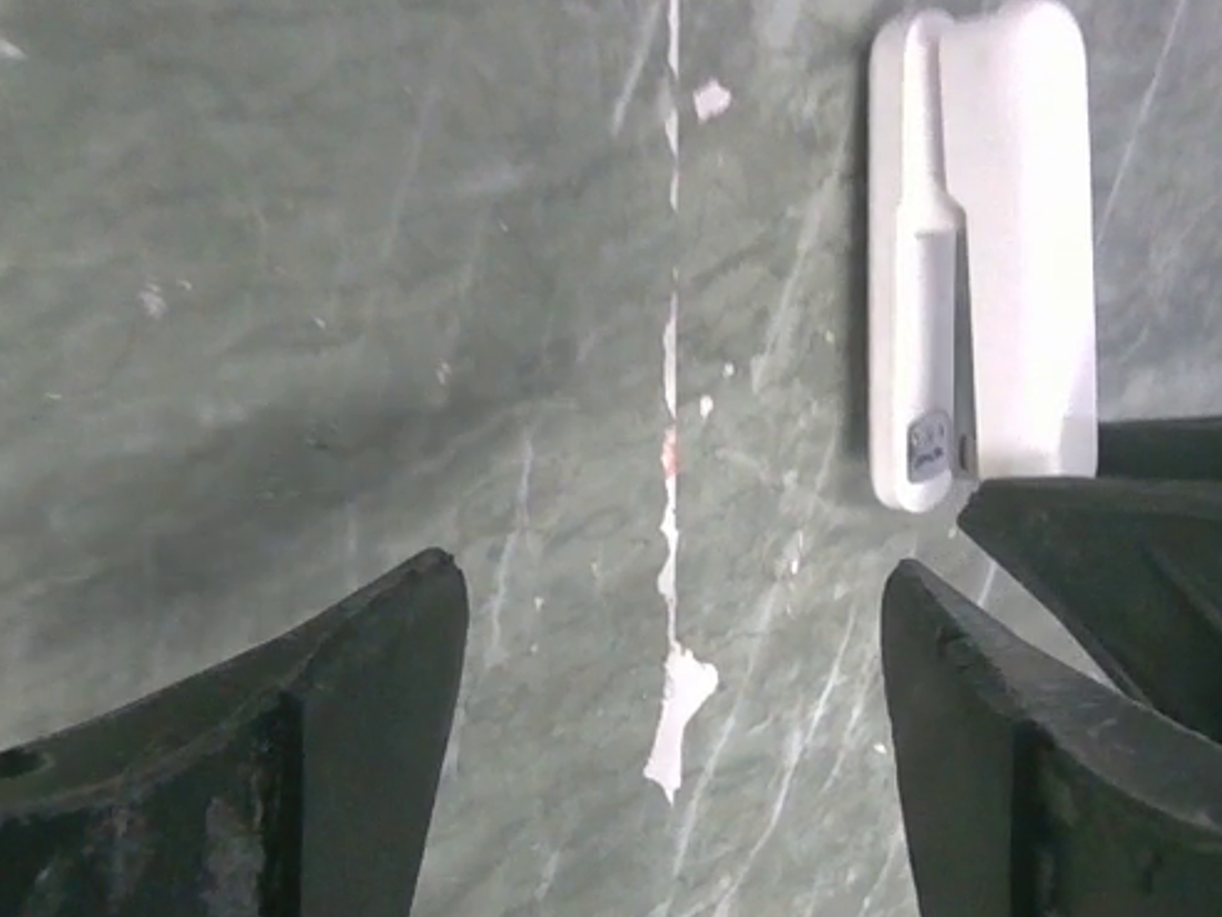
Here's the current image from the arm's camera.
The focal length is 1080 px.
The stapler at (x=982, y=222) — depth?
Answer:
roughly 21.3 cm
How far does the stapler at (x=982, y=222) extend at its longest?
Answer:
roughly 9.1 cm
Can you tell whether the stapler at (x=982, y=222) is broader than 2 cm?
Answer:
yep
